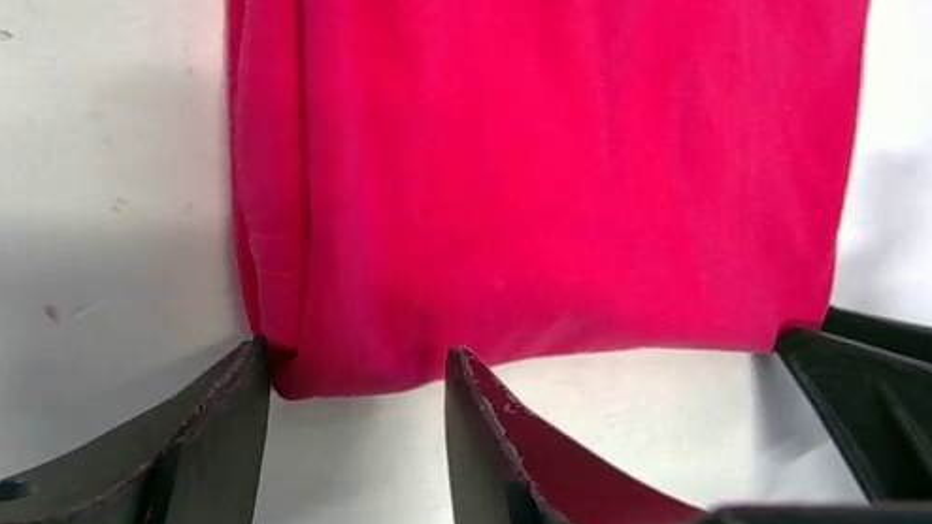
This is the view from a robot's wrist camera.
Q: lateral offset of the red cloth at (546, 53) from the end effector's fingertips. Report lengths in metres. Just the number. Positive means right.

0.044

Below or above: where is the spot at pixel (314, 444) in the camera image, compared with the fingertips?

below

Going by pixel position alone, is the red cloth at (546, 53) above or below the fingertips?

above

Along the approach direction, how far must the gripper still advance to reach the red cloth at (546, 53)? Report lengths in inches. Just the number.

2.9

